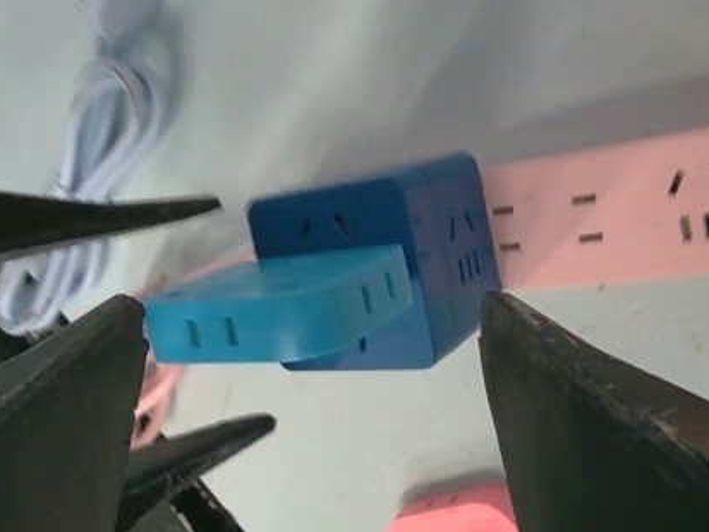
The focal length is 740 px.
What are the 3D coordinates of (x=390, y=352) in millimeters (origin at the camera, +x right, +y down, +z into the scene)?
(10, 26, 225)

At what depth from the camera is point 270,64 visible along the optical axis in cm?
32.6

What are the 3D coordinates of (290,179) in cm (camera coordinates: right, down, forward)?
(-2.9, -4.0, 33.5)

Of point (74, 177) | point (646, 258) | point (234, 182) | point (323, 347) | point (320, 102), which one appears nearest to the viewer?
point (323, 347)

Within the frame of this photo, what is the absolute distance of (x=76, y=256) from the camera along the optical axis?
396 mm

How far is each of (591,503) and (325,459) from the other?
11.05 inches

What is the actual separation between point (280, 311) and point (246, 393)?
0.720ft

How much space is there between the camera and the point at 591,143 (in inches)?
10.42

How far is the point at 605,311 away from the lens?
278 millimetres

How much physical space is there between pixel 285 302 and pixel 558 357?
7.9cm

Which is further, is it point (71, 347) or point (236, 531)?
point (236, 531)

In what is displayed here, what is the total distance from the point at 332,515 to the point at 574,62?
0.24 metres

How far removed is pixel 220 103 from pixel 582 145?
169mm

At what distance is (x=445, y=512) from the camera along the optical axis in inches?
12.45

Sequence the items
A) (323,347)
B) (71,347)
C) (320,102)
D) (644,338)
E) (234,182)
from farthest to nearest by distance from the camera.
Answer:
1. (234,182)
2. (320,102)
3. (644,338)
4. (323,347)
5. (71,347)

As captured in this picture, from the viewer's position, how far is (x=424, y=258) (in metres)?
0.22

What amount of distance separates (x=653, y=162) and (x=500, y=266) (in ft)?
0.20

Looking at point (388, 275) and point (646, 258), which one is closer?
point (388, 275)

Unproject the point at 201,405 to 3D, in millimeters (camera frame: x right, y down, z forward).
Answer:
(-83, 75, 401)

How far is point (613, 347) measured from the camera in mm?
279

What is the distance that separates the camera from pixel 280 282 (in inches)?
7.42

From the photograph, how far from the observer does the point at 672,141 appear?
226 millimetres
